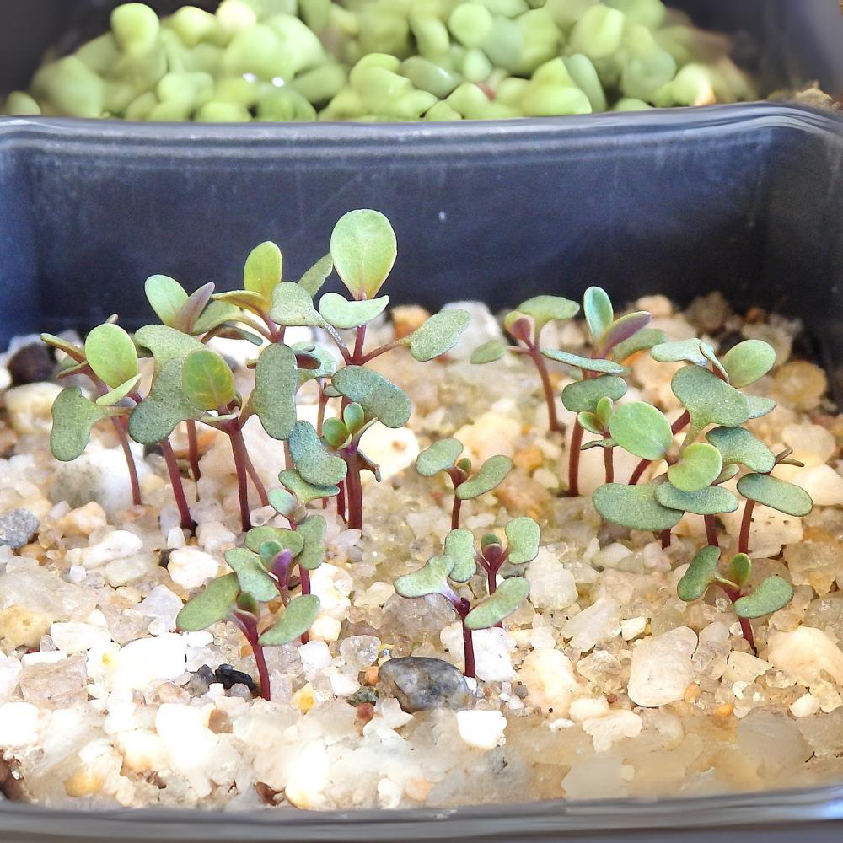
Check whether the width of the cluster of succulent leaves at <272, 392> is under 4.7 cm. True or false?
True.
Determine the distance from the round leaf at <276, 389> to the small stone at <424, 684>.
2.5 cm.
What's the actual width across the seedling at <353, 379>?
1.5 cm.
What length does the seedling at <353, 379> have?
2.5 cm.
